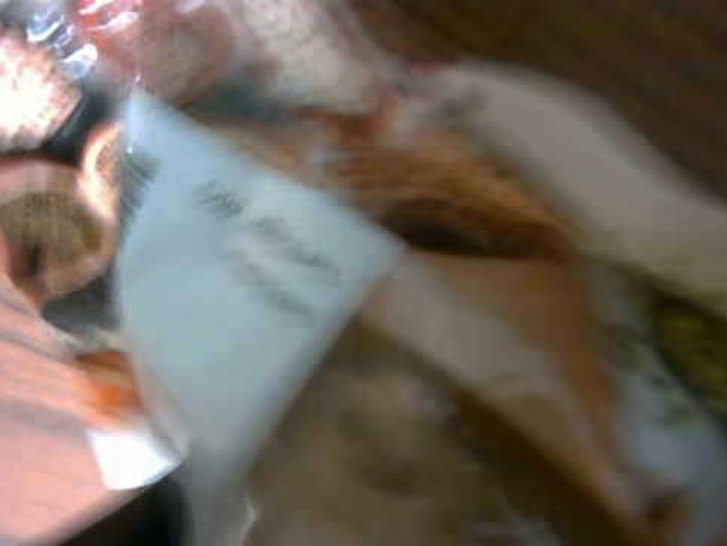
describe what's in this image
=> A blurry close-up of a pile of what look like clear plastic packages, with a pale printed label in front and brown wood-like surfaces around them.
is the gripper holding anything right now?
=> can't tell, too blurry
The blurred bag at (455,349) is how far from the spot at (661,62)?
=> Best guess: 1.9 inches.
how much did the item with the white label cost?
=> can't tell from the photo
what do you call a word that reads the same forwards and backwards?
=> It's called a palindrome.
